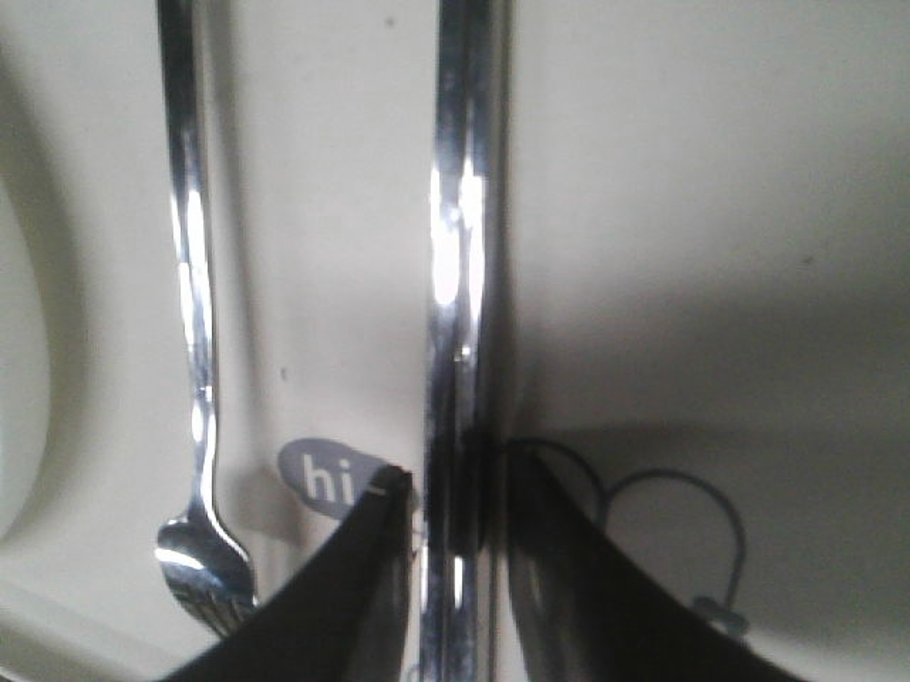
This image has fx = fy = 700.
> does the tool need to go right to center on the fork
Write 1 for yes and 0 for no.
0
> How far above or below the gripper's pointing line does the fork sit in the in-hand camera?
Shift 24 millimeters down to line up.
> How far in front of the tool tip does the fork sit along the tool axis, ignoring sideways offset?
Approximately 17 millimeters.
